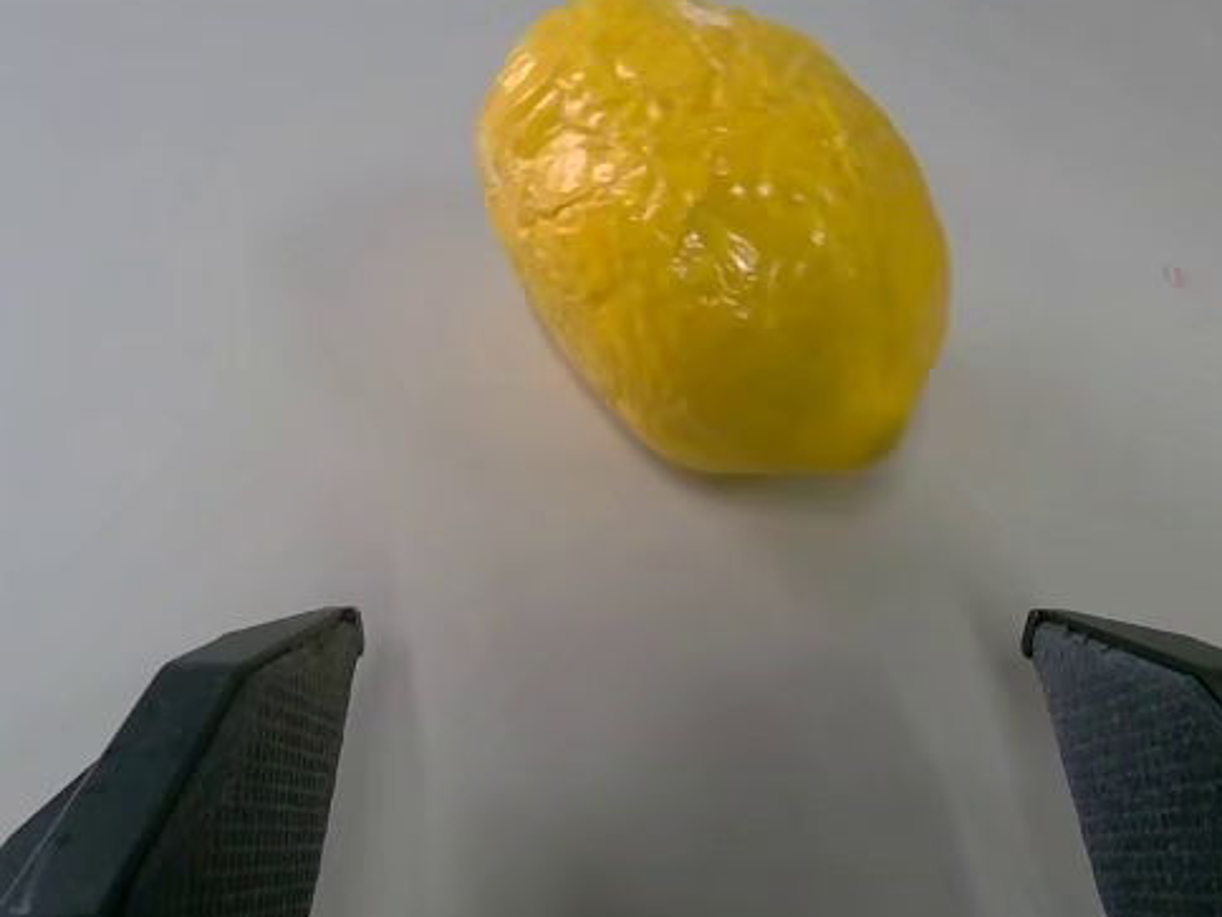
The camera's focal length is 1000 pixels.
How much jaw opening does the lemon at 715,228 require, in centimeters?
4.7 cm, roughly.

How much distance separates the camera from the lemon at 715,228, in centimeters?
Roughly 10.6 cm from the viewpoint.

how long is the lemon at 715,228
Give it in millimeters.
66 mm or so.

